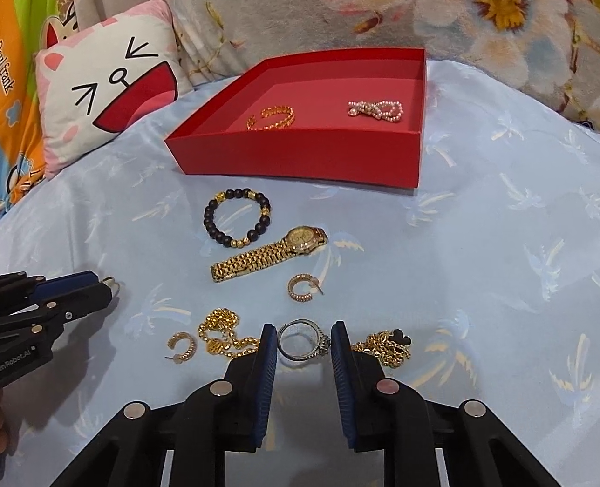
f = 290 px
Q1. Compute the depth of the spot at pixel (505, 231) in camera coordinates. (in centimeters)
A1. Estimated at 17.2 cm.

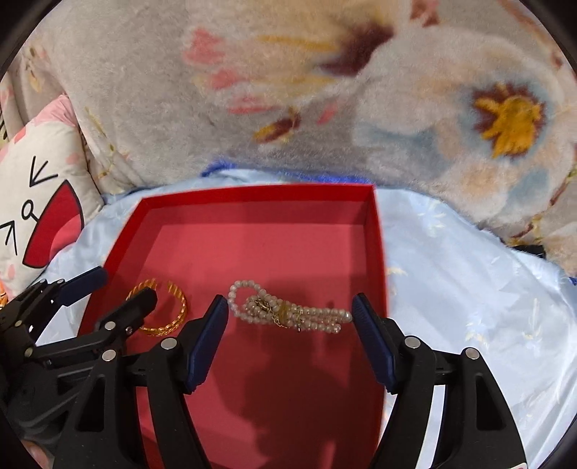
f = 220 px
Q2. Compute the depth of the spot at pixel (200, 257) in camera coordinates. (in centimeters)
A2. Estimated at 20.5 cm.

